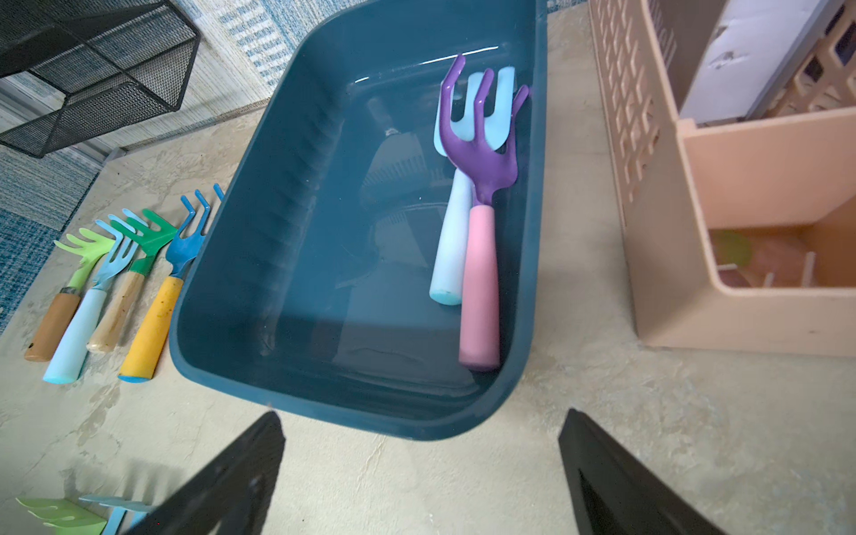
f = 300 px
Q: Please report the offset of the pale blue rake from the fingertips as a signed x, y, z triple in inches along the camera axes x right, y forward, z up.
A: (0.8, 5.0, 2.7)
